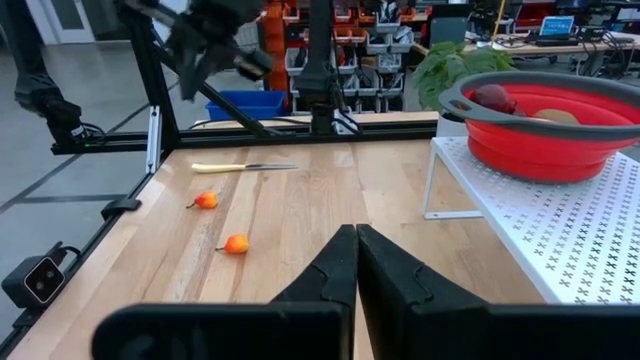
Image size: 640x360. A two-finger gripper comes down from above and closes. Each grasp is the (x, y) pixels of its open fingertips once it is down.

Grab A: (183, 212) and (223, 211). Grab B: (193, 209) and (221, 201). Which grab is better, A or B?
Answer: B

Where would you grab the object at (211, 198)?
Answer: [[187, 204], [226, 203]]

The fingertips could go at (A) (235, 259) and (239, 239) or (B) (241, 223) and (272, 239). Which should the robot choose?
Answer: A

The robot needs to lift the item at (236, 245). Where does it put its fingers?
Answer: [[222, 249], [252, 250]]

